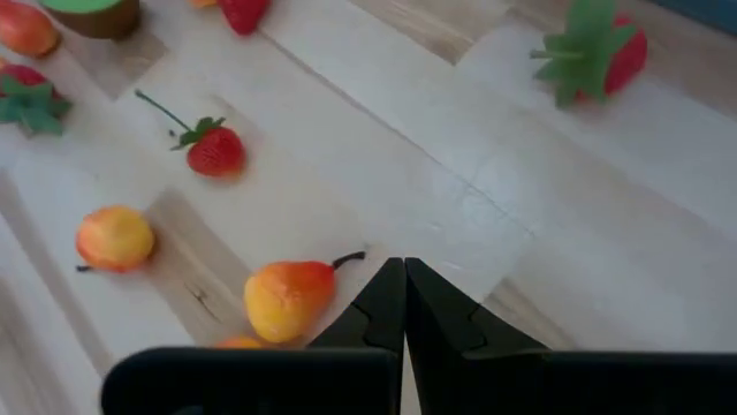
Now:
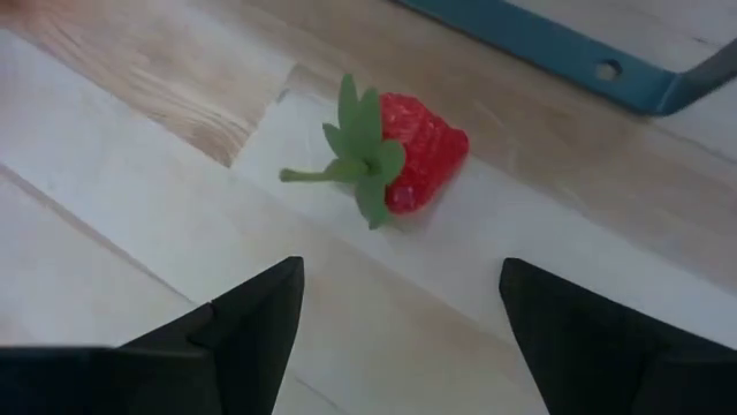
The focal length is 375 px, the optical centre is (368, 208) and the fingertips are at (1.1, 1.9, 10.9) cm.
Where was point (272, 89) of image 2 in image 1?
[492, 20]
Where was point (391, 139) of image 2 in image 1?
[621, 25]
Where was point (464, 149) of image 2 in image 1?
[646, 58]
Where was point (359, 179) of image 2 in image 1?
[571, 71]
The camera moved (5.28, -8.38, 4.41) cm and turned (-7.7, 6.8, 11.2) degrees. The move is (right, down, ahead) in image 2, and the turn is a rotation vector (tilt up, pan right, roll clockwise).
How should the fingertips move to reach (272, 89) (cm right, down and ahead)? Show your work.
Match in image 1: (492, 20)
Lens distortion: small
With the camera's turn undone = (492, 20) rotated by (7.7, -6.8, -11.2) degrees = (407, -60)
Shift in y = -60 − 89 = -149 px
Pixels from centre = -60 − 208 = -268 px
Depth = (focal length × move down − pixels from centre × move ahead) / shift = (375 × (-8.38) − (-268) × 4.41) / (-149) = (-3142.5 − (-1181.88)) / (-149) = -1960.62 / (-149) = 13.2 cm
Right of the camera = (x − centre x) × depth / focal length = (272 − 368) × 13.2 / 375 = -3.4 cm
Down from the camera = (y − centre y) × depth / focal length = (89 − 208) × 13.2 / 375 = -4.2 cm
Offset = (right, down, depth) − fingertips = (-3.4, -4.2, 13.2) − (1.1, 1.9, 10.9) = (-4.5, -6.1, 2.3) cm
Between the fingers? no
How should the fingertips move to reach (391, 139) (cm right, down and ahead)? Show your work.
Match in image 1: (621, 25)
Lens distortion: small
With the camera's turn undone = (621, 25) rotated by (7.7, -6.8, -11.2) degrees = (534, -71)
Shift in y = -71 − 139 = -210 px
Pixels from centre = -71 − 208 = -279 px
Depth = (focal length × move down − pixels from centre × move ahead) / shift = (375 × (-8.38) − (-279) × 4.41) / (-210) = (-3142.5 − (-1230.39)) / (-210) = -1912.11 / (-210) = 9.1 cm
Right of the camera = (x − centre x) × depth / focal length = (391 − 368) × 9.1 / 375 = 0.6 cm
Down from the camera = (y − centre y) × depth / focal length = (139 − 208) × 9.1 / 375 = -1.7 cm
Offset = (right, down, depth) − fingertips = (0.6, -1.7, 9.1) − (1.1, 1.9, 10.9) = (-0.5, -3.6, -1.8) cm
Between the fingers? no
